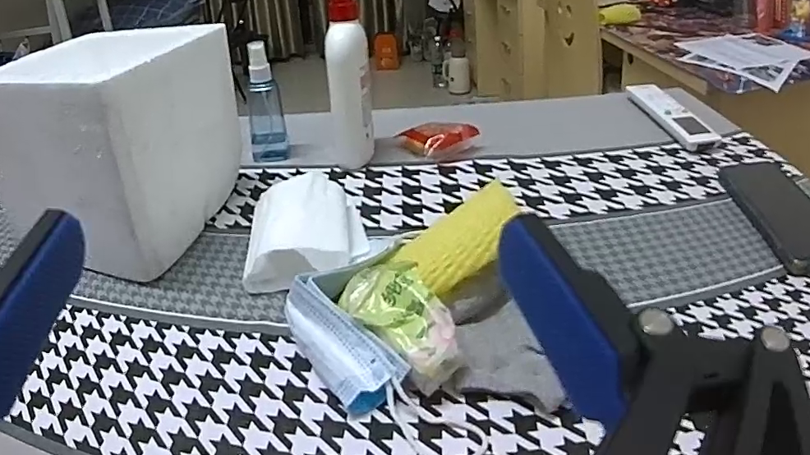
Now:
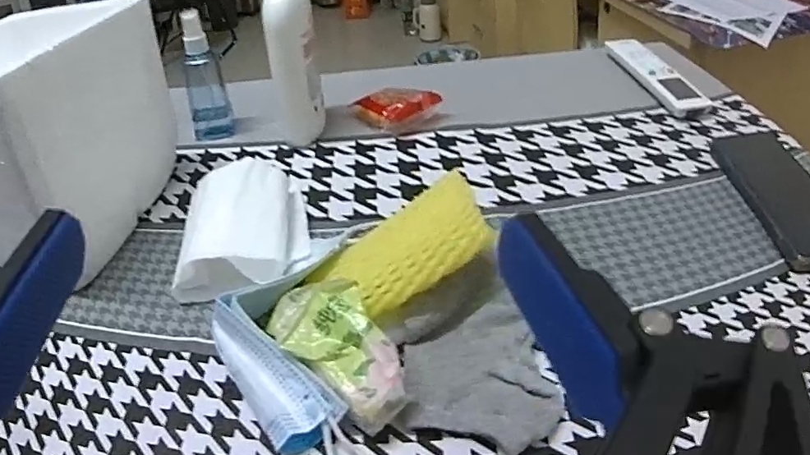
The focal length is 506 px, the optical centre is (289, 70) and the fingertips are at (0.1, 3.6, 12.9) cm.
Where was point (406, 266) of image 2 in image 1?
[457, 253]
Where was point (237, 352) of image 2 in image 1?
[309, 327]
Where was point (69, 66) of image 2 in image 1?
[164, 76]
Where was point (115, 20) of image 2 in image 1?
[201, 41]
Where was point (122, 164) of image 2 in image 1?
[198, 172]
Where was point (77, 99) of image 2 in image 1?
[168, 108]
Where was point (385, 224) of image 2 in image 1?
[436, 225]
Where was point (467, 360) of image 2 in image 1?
[507, 335]
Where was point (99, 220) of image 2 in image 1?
[175, 220]
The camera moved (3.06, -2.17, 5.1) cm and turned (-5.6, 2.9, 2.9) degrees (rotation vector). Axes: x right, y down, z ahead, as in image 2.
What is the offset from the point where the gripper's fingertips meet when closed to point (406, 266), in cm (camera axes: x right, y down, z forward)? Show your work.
Match in image 1: (457, 253)
Lens distortion: noticeable, but triangulation still works here
With the camera's turn undone = (457, 253) rotated by (5.6, -2.9, -2.9) degrees = (432, 189)
Disparity in y = 189 - 266 = -77 px
Pixels from centre = 189 - 70 = 119 px
Depth = (focal length · move down - pixels from centre · move ahead) / disparity = (506 · (-2.17) - 119 · 5.1) / (-77) = (-1098.02 - 606.9) / (-77) = -1704.92 / (-77) = 22.1 cm
Right of the camera ≈ 5.5 cm
Down from the camera ≈ 9.3 cm
Offset = (right, down, depth) - fingertips = (5.5, 9.3, 22.1) - (0.1, 3.6, 12.9) = (5.4, 5.7, 9.2) cm
Between the fingers? no
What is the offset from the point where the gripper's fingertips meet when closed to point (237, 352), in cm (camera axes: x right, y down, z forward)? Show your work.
Match in image 1: (309, 327)
Lens distortion: too large to triangulate
Estimated depth ≈ 22.1 cm
Right of the camera ≈ -2.6 cm
Down from the camera ≈ 14.0 cm
Offset = (right, down, depth) - fingertips = (-2.6, 14.0, 22.1) - (0.1, 3.6, 12.9) = (-2.7, 10.4, 9.2) cm
Between the fingers? no
